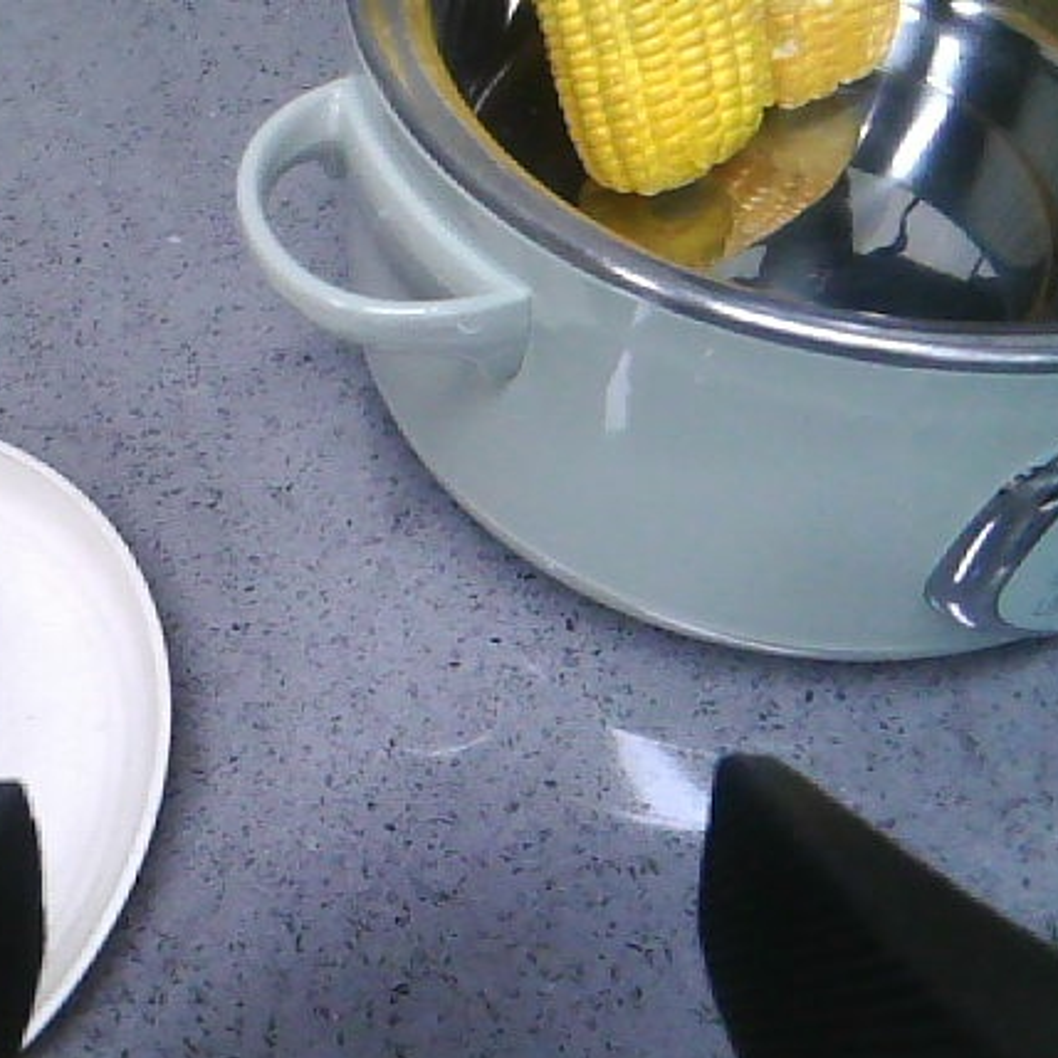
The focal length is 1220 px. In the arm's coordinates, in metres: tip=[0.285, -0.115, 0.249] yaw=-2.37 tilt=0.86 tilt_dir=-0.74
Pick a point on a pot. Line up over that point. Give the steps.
Pot: pixel (883, 431)
Where the gripper would land: (405, 1038)
Gap right in the picture ≈ 0.089 m
Gap up in the picture ≈ 0.090 m
Picture right, in the arm's axes = (cos(yaw), sin(yaw)) = (cos(-2.37), sin(-2.37)) = (-0.717, -0.697)
Picture up, in the arm's axes = (-sin(yaw), cos(yaw)) = (0.697, -0.717)
Move = gap right * picture right + gap up * picture up = 0.089 * (-0.717, -0.697) + 0.090 * (0.697, -0.717) = (-0.001, -0.127) m
Target = tip + move = (0.285, -0.115) + (-0.001, -0.127) = (0.284, -0.242) m
Length of the move = sqrt((-0.001)^2 + (-0.127)^2) = 0.127 m
Lined up before moving (within 0.02 m)? 0.127 >= 0.02, so no
